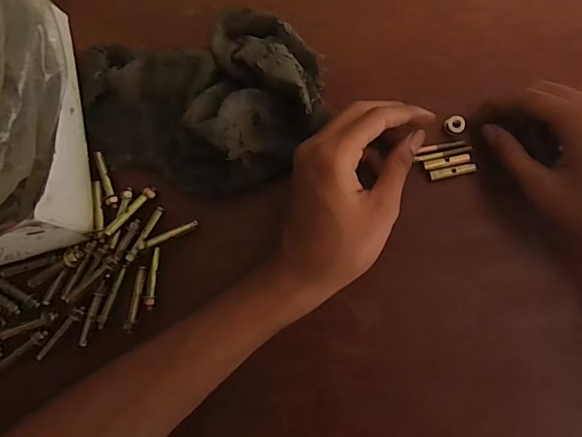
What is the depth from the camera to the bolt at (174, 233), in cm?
33.5
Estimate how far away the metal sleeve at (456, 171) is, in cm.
34.6
